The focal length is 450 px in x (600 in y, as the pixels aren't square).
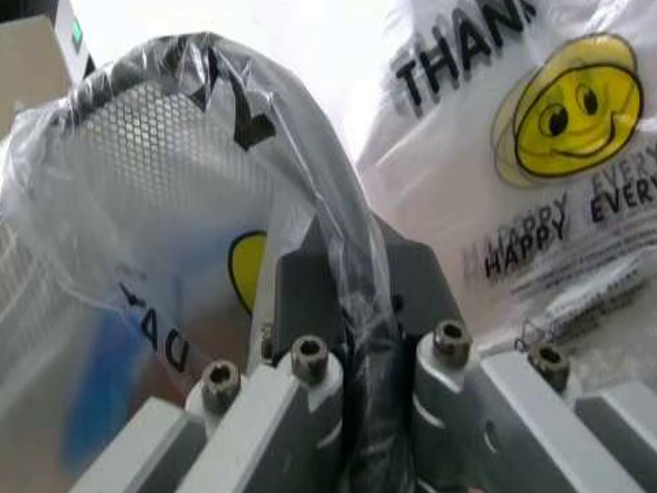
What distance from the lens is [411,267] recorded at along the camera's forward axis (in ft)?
0.380

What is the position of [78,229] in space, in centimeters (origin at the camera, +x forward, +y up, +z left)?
(17.0, 0.5, 10.0)

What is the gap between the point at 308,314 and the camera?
0.335 ft

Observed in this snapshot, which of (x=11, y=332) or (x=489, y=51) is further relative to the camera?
(x=489, y=51)

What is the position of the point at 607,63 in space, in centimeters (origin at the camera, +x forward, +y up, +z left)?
(31.8, 9.5, -19.3)

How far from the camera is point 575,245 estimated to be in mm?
377

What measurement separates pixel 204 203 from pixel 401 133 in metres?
0.275

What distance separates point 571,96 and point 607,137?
0.035 meters

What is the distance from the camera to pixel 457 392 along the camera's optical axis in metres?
0.088

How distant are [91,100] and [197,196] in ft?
0.157

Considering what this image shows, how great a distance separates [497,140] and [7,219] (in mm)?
354

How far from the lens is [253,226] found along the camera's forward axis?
0.157 meters

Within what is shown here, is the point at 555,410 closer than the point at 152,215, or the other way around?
the point at 555,410

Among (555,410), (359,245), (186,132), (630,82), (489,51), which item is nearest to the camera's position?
(555,410)

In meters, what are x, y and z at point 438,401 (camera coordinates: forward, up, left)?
(0.092, -0.023, -0.022)

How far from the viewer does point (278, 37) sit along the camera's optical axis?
0.566 m

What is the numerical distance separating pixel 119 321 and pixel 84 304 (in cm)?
1.5

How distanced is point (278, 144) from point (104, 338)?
0.351 feet

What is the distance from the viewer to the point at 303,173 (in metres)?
0.115

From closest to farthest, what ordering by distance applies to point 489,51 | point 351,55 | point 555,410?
1. point 555,410
2. point 489,51
3. point 351,55

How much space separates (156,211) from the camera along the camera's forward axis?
0.165m

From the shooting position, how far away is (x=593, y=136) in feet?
1.142

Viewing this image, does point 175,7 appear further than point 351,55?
Yes
